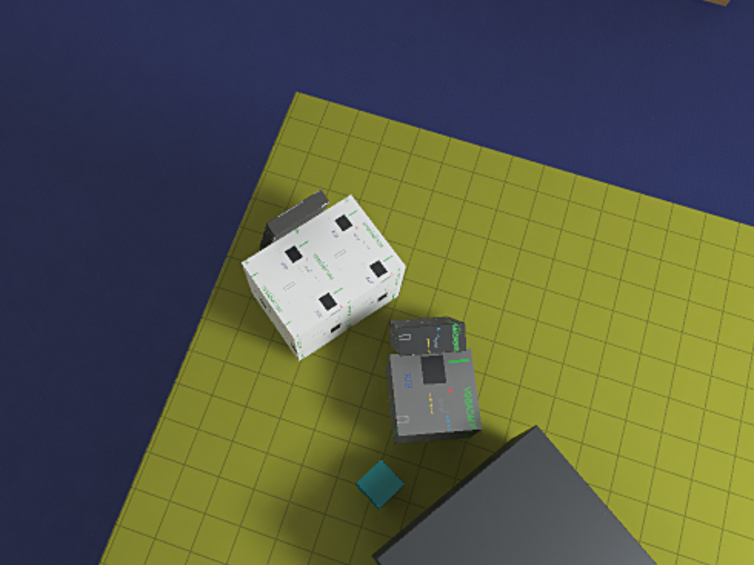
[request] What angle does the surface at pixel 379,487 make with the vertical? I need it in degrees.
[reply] about 90 degrees
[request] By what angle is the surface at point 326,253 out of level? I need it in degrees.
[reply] about 0 degrees
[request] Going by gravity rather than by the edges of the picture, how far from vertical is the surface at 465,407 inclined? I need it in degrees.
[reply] about 90 degrees
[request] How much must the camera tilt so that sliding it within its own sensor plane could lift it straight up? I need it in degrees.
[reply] about 69 degrees
